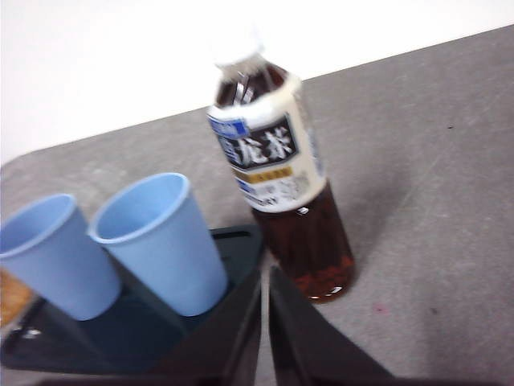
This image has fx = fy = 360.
Query: How far are the gripper fingertips from the bottle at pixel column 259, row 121 in cm?
Result: 9.0
